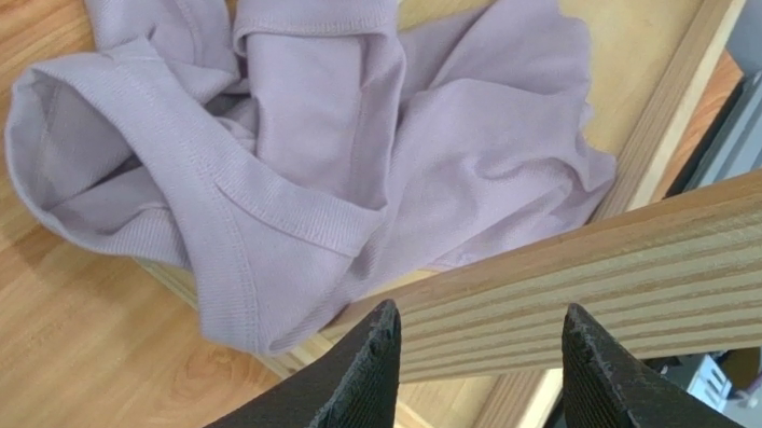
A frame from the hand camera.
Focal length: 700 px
**am i left of the lilac cloth at 332,171**
no

**Suppose you drive the end effector forward by 10 cm. Would you still come up short of the lilac cloth at 332,171?**
yes

